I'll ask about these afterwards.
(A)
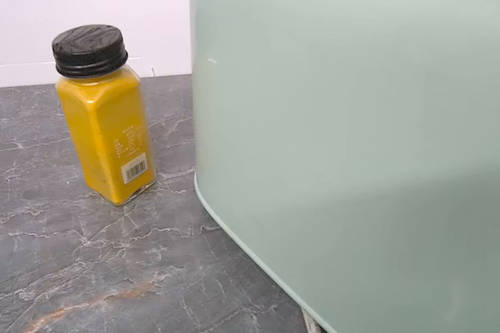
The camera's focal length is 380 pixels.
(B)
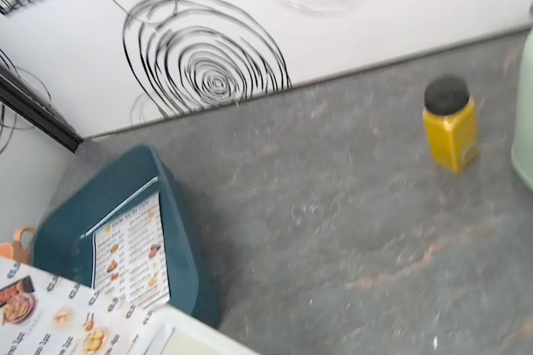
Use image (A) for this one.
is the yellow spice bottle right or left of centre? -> left
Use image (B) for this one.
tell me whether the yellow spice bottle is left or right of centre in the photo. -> right
